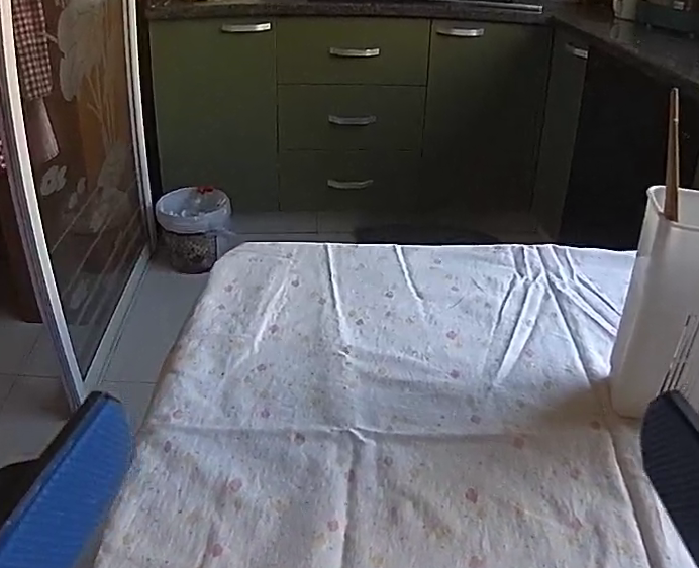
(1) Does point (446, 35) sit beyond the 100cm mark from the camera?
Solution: Yep
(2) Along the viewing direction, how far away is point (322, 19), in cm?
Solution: Approx. 174.3cm
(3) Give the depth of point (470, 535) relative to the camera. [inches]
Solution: Approx. 13.2in
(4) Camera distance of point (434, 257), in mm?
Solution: Approx. 607mm
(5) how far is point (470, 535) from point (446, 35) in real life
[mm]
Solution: Approx. 1720mm
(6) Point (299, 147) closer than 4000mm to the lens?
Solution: Yep
